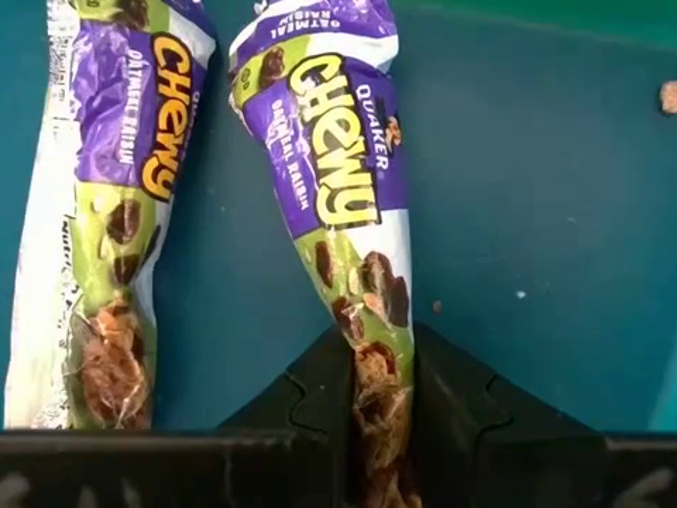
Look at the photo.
With the purple-and-green granola bar @ (x=330, y=168) as zero, what's the depth of pixel (x=258, y=203)?
29 millimetres
Using depth, how far is the purple-and-green granola bar @ (x=330, y=168) from pixel (x=488, y=168)?
41 millimetres
Can you tell if pixel (x=363, y=333) is closer to the camera than pixel (x=488, y=168)? Write 1 for yes and 0 for no.
1
Does pixel (x=168, y=411) sit beyond the 90 millimetres mark from the camera? Write 1 for yes and 0 for no.
1
